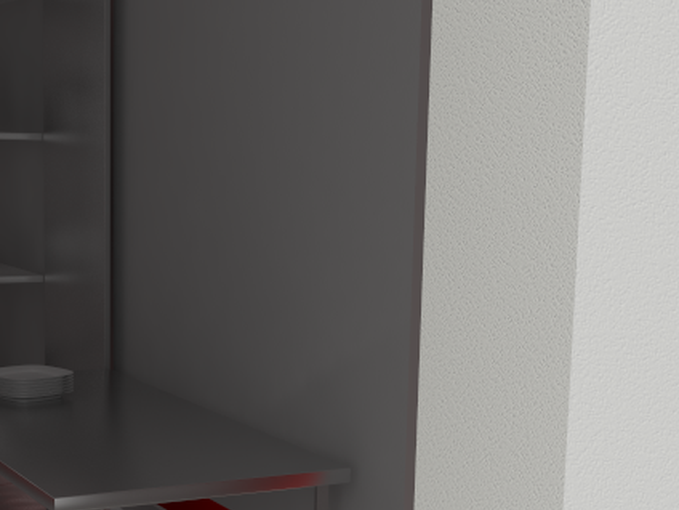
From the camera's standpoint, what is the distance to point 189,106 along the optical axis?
4124mm

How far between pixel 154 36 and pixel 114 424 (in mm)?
1271

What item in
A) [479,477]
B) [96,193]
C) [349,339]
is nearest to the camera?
[479,477]

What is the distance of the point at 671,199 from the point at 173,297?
2.79 m

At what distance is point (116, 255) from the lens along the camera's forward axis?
466cm

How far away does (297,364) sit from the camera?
3586mm

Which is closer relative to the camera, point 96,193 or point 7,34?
point 96,193

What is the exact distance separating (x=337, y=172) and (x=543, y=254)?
1823 mm

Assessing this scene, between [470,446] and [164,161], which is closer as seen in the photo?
[470,446]

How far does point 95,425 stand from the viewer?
3665mm

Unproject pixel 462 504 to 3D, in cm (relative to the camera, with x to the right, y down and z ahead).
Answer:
(15, 31, 174)

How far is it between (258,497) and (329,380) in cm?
53

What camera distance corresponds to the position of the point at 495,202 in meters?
1.68

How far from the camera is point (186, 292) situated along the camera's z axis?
4173 mm

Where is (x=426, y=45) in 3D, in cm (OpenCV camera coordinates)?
(19, -44, 309)

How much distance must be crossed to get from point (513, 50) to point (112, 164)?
3.58m

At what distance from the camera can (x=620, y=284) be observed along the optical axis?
1.58m

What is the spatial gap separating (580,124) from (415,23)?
160cm

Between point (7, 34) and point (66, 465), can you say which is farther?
point (7, 34)

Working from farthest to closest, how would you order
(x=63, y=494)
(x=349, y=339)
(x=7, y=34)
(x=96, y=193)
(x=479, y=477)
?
(x=7, y=34) > (x=96, y=193) > (x=349, y=339) > (x=63, y=494) > (x=479, y=477)

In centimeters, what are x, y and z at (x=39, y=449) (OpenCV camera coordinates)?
(-72, 46, 336)

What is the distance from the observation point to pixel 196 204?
13.4ft

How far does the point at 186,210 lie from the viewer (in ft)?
13.6
